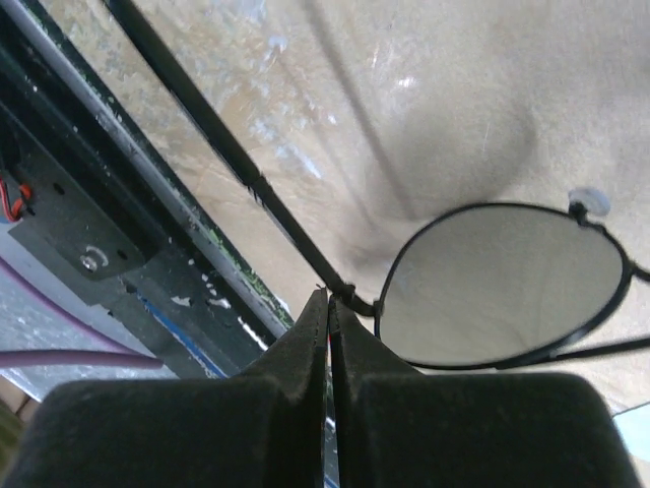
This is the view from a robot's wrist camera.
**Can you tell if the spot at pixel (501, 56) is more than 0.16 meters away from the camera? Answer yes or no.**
No.

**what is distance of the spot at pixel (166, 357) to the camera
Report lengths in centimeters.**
28.0 centimeters.

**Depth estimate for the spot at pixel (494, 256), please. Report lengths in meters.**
0.129 meters.

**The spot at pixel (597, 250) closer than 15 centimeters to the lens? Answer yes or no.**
Yes.

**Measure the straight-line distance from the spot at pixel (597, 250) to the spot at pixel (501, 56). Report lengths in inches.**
2.4 inches.

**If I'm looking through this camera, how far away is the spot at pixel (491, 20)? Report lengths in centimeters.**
8.9 centimeters.

